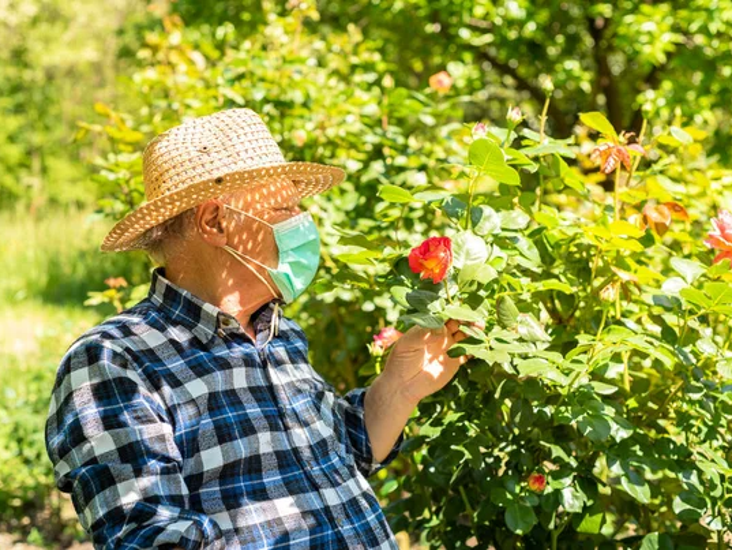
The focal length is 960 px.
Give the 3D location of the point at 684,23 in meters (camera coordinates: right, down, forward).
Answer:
(1.83, -1.44, 5.54)

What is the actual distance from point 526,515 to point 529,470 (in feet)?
0.38

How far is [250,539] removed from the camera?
172 centimetres

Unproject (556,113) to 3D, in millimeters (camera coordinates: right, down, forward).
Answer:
(1567, -1321, 7928)

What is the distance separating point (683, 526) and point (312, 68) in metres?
2.12

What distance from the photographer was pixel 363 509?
75.8 inches

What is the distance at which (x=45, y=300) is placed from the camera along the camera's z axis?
8.59 m

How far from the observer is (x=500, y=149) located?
1886mm

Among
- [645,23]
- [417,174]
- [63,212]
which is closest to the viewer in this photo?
[417,174]

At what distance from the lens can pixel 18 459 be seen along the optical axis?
4.38 m

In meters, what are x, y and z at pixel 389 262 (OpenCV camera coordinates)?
(0.05, -0.03, 2.12)

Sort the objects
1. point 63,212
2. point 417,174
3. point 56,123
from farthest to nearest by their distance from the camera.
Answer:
point 56,123 → point 63,212 → point 417,174

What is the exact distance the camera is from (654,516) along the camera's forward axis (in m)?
2.45

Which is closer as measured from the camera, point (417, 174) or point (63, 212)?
point (417, 174)

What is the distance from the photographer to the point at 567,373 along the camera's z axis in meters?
1.91

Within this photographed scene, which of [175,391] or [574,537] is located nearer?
[175,391]

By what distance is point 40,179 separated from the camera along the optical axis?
1706cm

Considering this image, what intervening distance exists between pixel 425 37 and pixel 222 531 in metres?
5.61

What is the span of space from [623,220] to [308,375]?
2.64ft

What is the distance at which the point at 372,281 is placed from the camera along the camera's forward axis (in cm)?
228

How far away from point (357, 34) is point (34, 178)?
45.3ft

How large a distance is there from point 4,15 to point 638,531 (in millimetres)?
16772
